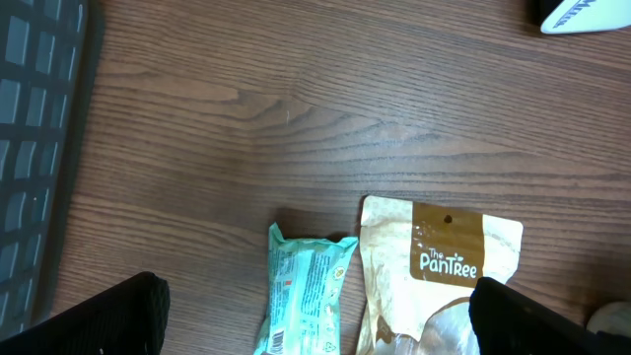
**Question:** From the camera's view, which side of the PanTree pouch @ (x=432, y=247) should you push, left or right, to slide it toward the teal packet @ (x=308, y=261)?
**Answer:** right

**Question:** If the gripper must move away from the PanTree pouch @ (x=432, y=247), should it shift left or right in this view?
**Answer:** left

